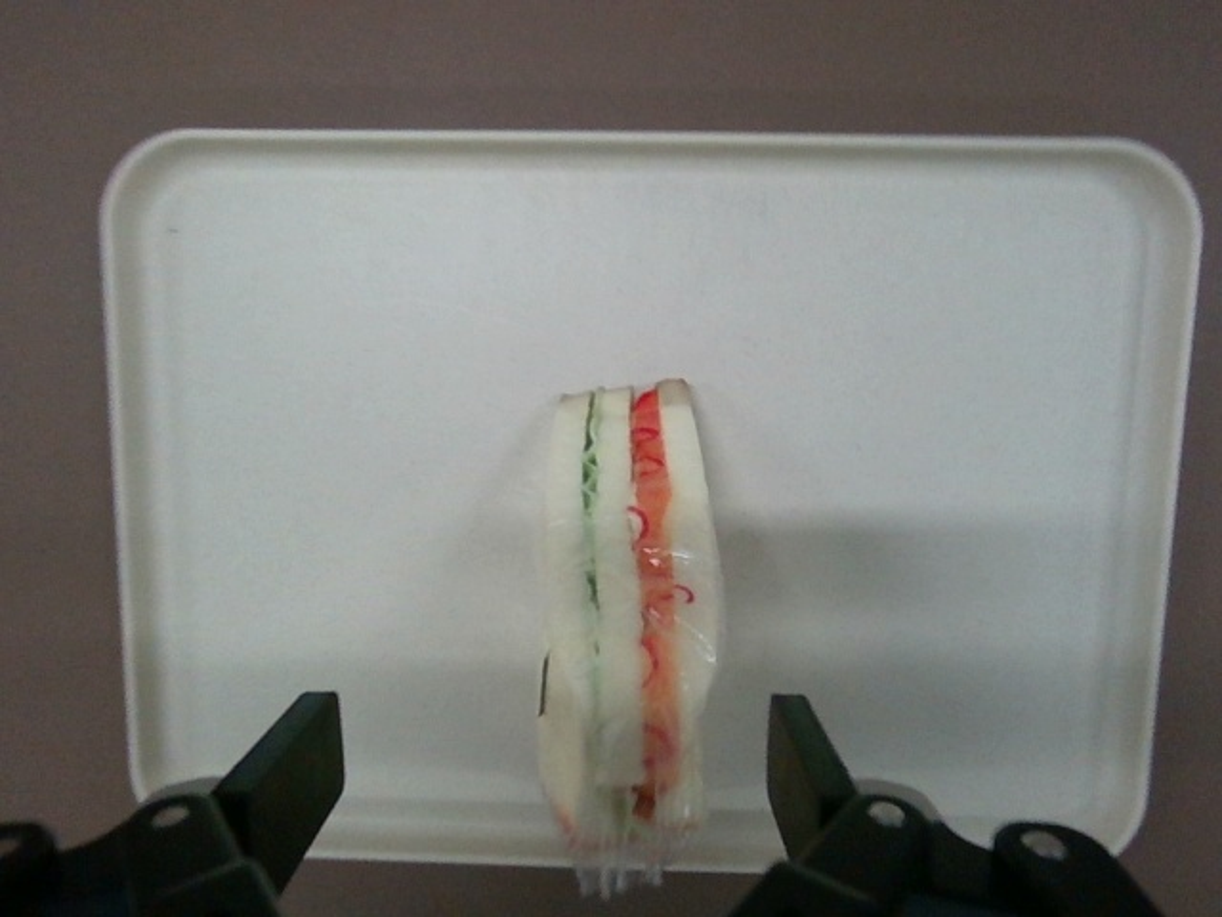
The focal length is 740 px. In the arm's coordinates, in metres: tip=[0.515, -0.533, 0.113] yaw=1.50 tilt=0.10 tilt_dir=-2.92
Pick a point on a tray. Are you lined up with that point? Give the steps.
Tray: pixel (285, 383)
Where the gripper would land: (575, 650)
Error right in the image ≈ -0.111 m
Error up in the image ≈ 0.078 m
Image right, in the arm's axes = (cos(yaw), sin(yaw)) = (cos(1.50), sin(1.50)) = (0.071, 0.997)
Image up, in the arm's axes = (-sin(yaw), cos(yaw)) = (-0.997, 0.071)
Move = error right × image right + error up × image up = -0.111 × (0.071, 0.997) + 0.078 × (-0.997, 0.071) = (-0.086, -0.105) m
New position = tip + move = (0.515, -0.533) + (-0.086, -0.105) = (0.429, -0.638) m
Length of the move = √((-0.086)² + (-0.105)²) = 0.136 m
Lined up (within 0.02 m)? 0.136 ≥ 0.02, so no
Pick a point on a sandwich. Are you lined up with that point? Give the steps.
Sandwich: pixel (631, 639)
Where the gripper would land: (575, 650)
Error right in the image ≈ 0.015 m
Error up in the image ≈ 0.003 m
Image right, in the arm's axes = (cos(yaw), sin(yaw)) = (cos(1.50), sin(1.50)) = (0.071, 0.997)
Image up, in the arm's axes = (-sin(yaw), cos(yaw)) = (-0.997, 0.071)
Move = error right × image right + error up × image up = 0.015 × (0.071, 0.997) + 0.003 × (-0.997, 0.071) = (-0.002, 0.015) m
New position = tip + move = (0.515, -0.533) + (-0.002, 0.015) = (0.513, -0.518) m
Length of the move = √((-0.002)² + 0.015²) = 0.015 m
Lined up (within 0.02 m)? 0.015 < 0.02, so yes
